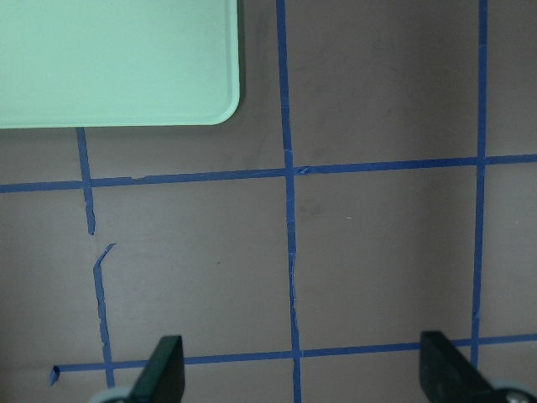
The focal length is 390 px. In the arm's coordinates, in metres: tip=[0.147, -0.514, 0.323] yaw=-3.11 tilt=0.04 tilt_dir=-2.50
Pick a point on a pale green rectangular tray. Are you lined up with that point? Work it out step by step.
Pale green rectangular tray: at (85, 62)
Going straight down, the gripper lands at: (273, 228)
Error right in the image ≈ -0.212 m
Error up in the image ≈ 0.201 m
Image right, in the arm's axes = (cos(yaw), sin(yaw)) = (cos(-3.11), sin(-3.11)) = (-1.000, -0.032)
Image up, in the arm's axes = (-sin(yaw), cos(yaw)) = (0.032, -1.000)
Move = error right × image right + error up × image up = -0.212 × (-1.000, -0.032) + 0.201 × (0.032, -1.000) = (0.218, -0.194) m
Target = tip + move = (0.147, -0.514) + (0.218, -0.194) = (0.365, -0.708) m
Distance to move = √(0.218² + (-0.194)²) = 0.292 m
Lined up (within 0.02 m)? 0.292 ≥ 0.02, so no
